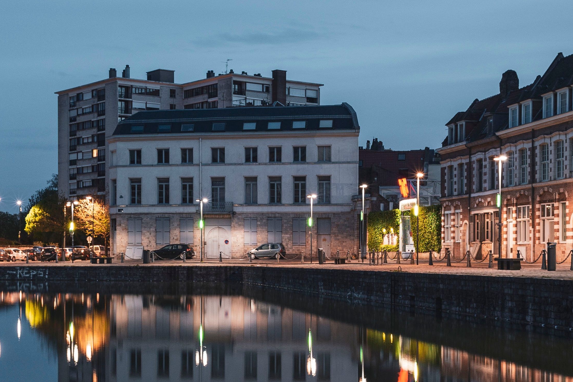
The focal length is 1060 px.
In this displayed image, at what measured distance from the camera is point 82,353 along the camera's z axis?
2677 centimetres

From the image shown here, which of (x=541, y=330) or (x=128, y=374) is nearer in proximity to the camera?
(x=128, y=374)

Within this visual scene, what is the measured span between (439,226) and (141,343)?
4771 cm

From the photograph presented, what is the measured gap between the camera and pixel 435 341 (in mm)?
29216

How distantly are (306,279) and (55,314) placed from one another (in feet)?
57.1

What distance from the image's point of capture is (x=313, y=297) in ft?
174

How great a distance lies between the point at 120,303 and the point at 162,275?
17.3 metres

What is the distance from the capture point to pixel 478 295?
35.0m

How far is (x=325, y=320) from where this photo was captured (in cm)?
3825

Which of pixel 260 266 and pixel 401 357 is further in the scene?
pixel 260 266

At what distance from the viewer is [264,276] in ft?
208

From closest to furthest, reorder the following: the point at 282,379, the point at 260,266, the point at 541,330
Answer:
the point at 282,379
the point at 541,330
the point at 260,266

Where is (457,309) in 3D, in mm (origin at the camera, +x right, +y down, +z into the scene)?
(5932, 4117, 36492)

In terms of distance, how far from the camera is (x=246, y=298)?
54.7 meters

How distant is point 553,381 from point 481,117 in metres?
51.8

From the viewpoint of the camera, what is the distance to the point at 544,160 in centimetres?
6008

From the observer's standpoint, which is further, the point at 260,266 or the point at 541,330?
the point at 260,266

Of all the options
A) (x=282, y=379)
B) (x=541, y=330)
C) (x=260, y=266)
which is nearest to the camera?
(x=282, y=379)

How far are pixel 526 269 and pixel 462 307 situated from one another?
50.2ft

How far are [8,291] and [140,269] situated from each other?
9.88m

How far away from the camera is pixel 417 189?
79.2m

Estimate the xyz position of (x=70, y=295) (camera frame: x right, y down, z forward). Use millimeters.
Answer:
(-11431, 5574, 56085)

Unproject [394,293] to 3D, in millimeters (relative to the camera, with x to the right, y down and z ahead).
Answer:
(4337, 4140, 42386)
